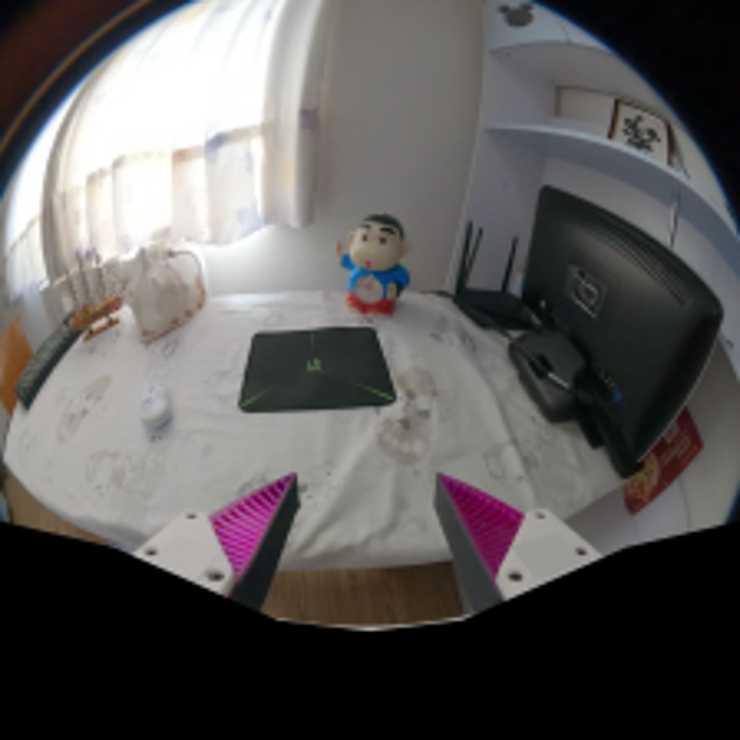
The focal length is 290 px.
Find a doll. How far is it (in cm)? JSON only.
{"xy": [378, 262], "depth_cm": 53.9}
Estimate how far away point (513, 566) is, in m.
0.066
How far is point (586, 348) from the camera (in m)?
0.424
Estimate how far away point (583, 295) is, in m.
0.402
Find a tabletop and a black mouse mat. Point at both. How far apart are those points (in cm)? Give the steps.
Tabletop: pixel (199, 464), depth ≈ 33.1 cm
Black mouse mat: pixel (322, 368), depth ≈ 50.0 cm
Offset across the image ≈ 20.0 cm
Depth offset = 50.0 - 33.1 = 16.9 cm
Straight-line distance = sqrt(offset across the image^2 + depth offset^2) = sqrt(20.0^2 + 16.9^2) = 26.2 cm
